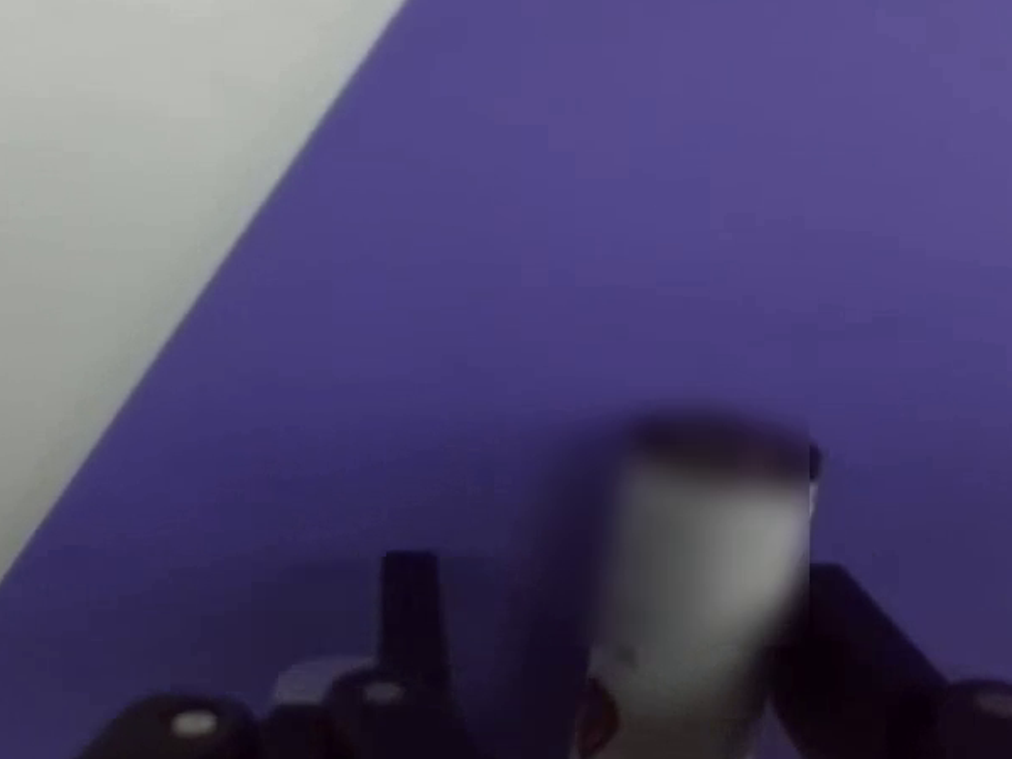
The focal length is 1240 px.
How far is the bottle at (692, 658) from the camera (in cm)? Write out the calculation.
Actual size ≈ 2.4 cm
Edge pixels: (591, 638), (767, 673)
Size in the image = √((767 - 591)² + (673 - 638)²) = 179 px
Depth = focal length · actual size / size in the image = 1240 · 2.4 / 179 = 16.6 cm
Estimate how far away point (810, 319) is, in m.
0.171
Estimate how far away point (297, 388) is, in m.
0.180
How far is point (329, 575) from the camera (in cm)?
18.6
